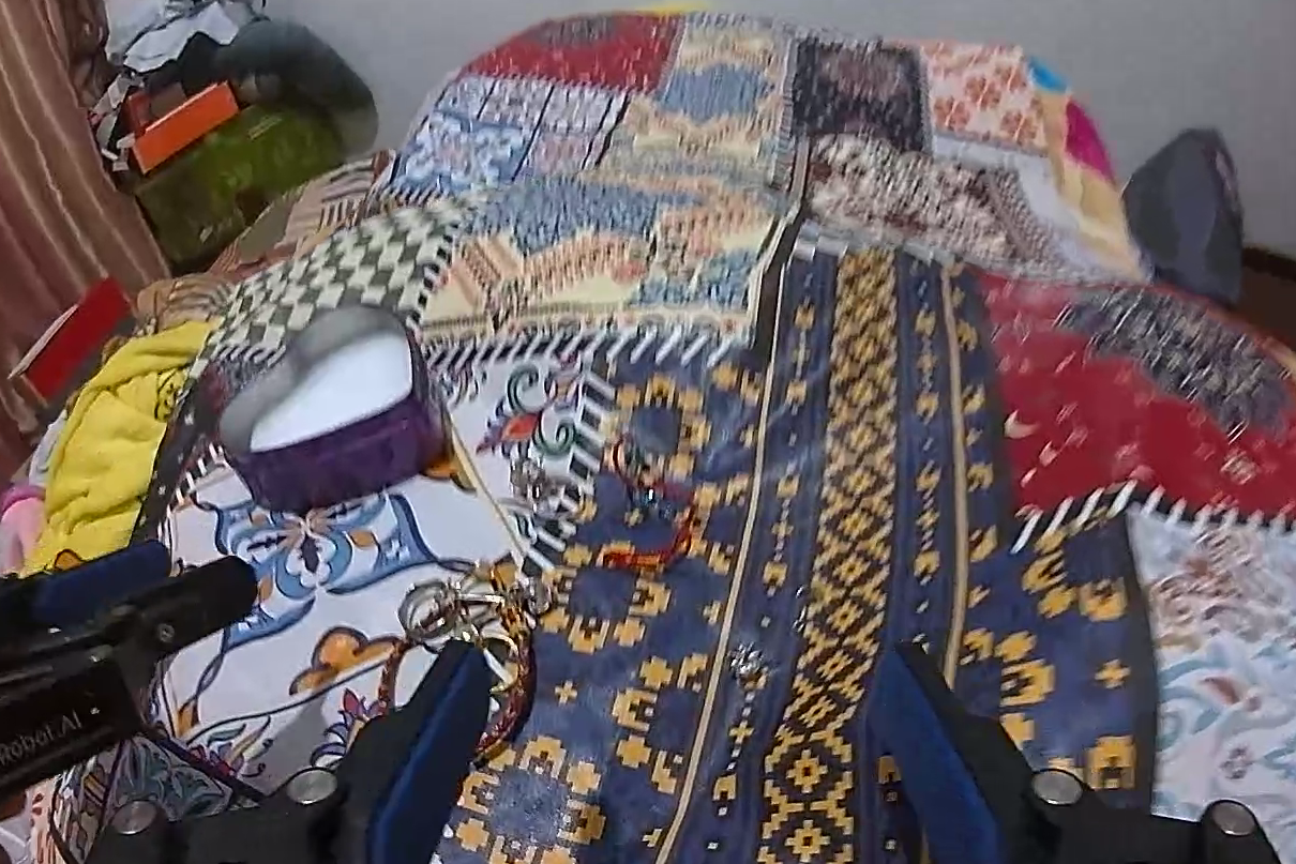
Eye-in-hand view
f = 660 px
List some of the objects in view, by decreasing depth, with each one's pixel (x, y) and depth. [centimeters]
orange box: [216, 104], 106.4 cm
gray bag: [1183, 206], 97.6 cm
beaded bracelet: [647, 493], 23.6 cm
purple heart-shaped box: [366, 453], 23.4 cm

